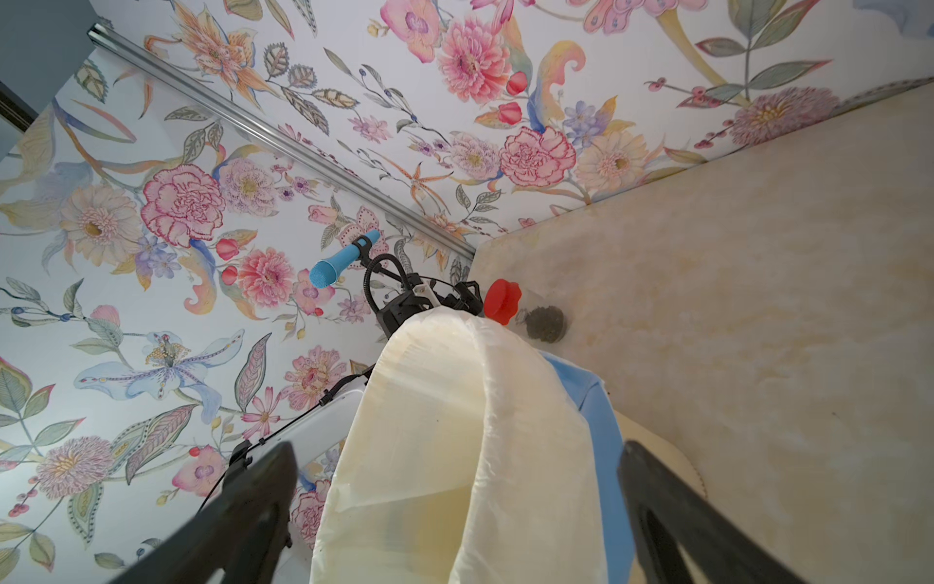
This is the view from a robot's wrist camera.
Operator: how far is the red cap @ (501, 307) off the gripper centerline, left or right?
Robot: 6.8 cm right
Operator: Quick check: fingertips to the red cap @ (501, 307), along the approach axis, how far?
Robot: About 38.9 cm
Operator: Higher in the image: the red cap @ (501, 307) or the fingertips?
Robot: The red cap @ (501, 307)
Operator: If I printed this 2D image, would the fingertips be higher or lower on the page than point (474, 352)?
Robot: Lower
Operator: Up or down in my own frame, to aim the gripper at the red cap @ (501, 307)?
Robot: Down
